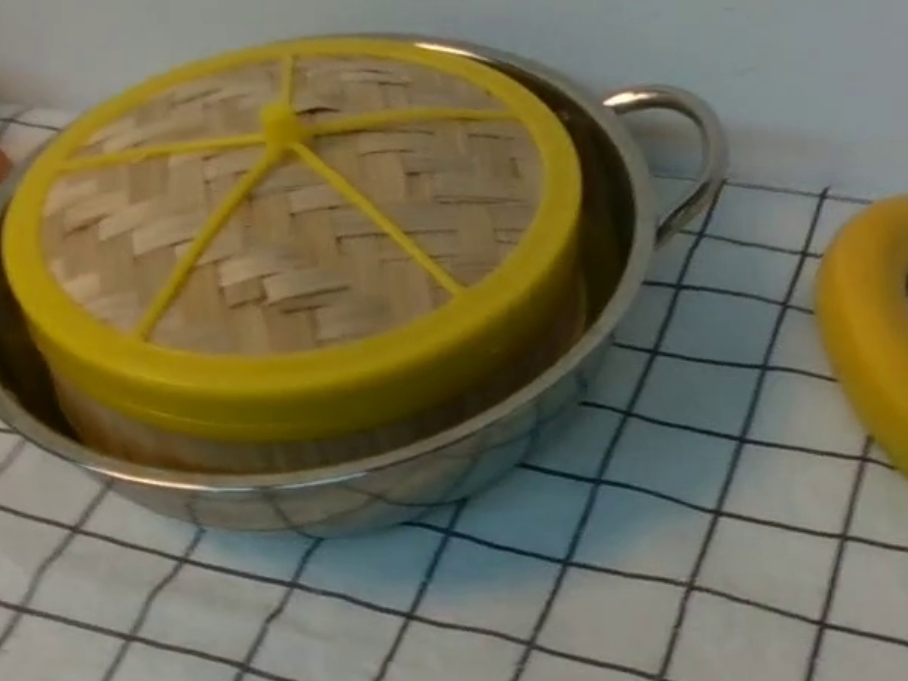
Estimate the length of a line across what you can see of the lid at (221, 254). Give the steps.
Actual span ≈ 21.4 cm
Opposite edges: (15, 293), (579, 187)
Span in pixels = √((579 − 15)² + (293 − 187)²) = 574 px
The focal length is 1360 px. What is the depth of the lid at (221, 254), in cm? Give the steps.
Depth = focal length × actual span / span in pixels = 1360 × 21.4 / 574 = 50.7 cm
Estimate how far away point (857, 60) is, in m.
0.598
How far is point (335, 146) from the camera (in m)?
0.517
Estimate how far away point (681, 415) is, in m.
0.554
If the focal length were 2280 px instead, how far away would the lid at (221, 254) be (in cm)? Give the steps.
Depth = focal length × actual span / span in pixels = 2280 × 21.4 / 574 = 85.0 cm
